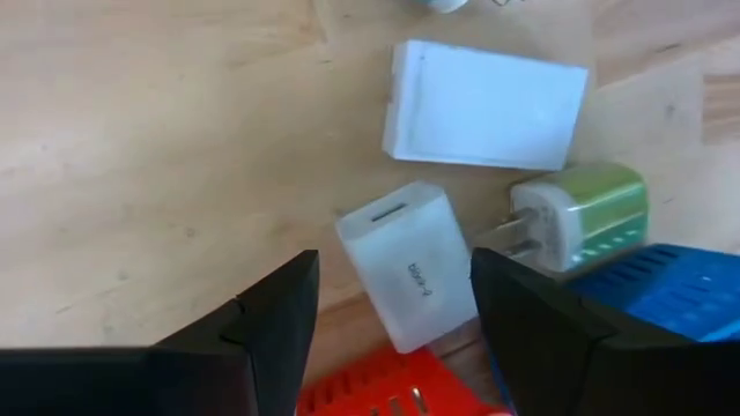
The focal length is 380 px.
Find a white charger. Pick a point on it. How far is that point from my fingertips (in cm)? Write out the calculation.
Where the fingertips would meet: at (404, 268), depth ≈ 10.9 cm
White charger: at (412, 277), depth ≈ 12.3 cm
Ahead = object depth − fingertip depth = 12.3 − 10.9 = 1.4 cm
Right of the fingertips ≈ 0.4 cm
Down from the fingertips ≈ 0.5 cm
Straight-line distance = √(ahead² + right² + down²) = √(1.4² + 0.4² + 0.5²) = 1.5 cm
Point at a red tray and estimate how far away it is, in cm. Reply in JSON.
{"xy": [387, 387], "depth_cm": 13.5}
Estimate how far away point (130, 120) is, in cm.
11.3
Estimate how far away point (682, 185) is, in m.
0.17
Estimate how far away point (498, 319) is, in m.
0.09
